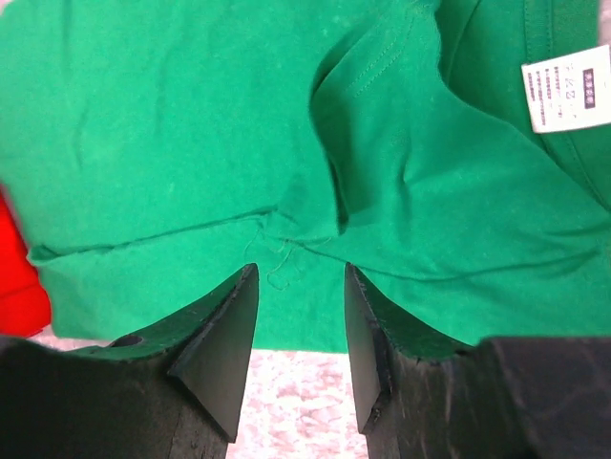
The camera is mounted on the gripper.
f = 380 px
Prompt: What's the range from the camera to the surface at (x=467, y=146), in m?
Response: Around 0.19 m.

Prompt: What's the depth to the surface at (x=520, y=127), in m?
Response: Around 0.18 m.

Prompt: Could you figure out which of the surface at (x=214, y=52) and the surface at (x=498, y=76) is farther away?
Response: The surface at (x=214, y=52).

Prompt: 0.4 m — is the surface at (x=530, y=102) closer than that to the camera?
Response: Yes.

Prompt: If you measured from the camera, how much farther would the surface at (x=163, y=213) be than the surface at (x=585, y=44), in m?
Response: Around 0.17 m.

